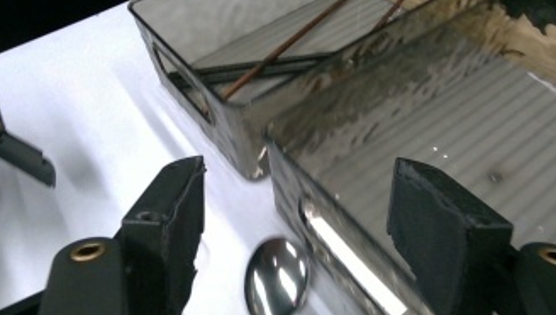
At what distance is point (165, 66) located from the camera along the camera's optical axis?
0.931 ft

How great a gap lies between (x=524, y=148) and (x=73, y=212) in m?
0.32

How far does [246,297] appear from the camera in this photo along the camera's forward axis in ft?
0.67

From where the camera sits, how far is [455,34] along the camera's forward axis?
25.3 centimetres

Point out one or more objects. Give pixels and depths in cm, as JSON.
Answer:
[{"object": "bin", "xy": [241, 55], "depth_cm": 34.7}, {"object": "metal spoon", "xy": [275, 287], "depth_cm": 20.2}]

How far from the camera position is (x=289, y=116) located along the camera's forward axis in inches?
7.80

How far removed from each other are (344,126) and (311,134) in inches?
1.26

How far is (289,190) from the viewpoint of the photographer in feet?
0.65

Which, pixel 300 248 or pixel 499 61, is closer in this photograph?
pixel 300 248

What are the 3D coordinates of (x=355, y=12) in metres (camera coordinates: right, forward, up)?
(0.077, 0.375, 0.147)

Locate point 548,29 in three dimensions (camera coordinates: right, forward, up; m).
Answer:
(0.210, 0.295, 0.100)

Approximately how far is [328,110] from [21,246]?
0.22 metres

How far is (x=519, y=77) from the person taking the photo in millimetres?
305

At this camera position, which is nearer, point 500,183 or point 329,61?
point 329,61

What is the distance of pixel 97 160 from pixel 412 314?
0.806 feet

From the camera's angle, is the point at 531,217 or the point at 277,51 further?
the point at 277,51

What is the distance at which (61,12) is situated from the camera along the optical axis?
18.25 inches

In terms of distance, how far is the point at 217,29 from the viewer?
34.2 centimetres
